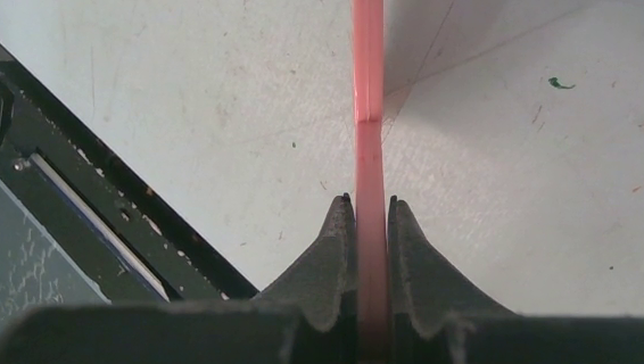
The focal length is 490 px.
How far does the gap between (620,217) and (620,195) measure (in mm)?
12

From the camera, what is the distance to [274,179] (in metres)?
0.35

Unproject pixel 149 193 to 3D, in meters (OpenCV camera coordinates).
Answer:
(-0.146, 0.009, 0.441)

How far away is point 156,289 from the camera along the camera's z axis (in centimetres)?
46.2

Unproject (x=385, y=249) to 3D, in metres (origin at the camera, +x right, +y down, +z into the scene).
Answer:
(0.014, 0.014, 0.106)

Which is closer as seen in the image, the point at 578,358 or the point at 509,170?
the point at 578,358

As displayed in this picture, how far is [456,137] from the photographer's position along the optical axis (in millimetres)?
265

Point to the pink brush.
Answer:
[370,50]

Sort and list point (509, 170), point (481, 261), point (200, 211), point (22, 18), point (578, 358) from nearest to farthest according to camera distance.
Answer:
point (578, 358) → point (509, 170) → point (481, 261) → point (200, 211) → point (22, 18)

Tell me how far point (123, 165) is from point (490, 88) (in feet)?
1.09

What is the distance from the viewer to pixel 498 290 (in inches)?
10.87

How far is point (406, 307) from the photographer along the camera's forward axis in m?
0.07

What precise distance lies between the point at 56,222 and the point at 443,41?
43.6 centimetres

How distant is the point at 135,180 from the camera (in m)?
0.45

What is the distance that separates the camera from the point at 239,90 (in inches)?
13.59

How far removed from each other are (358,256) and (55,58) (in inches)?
17.67

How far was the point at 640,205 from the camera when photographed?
0.22m

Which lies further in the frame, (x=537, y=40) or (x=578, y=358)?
(x=537, y=40)
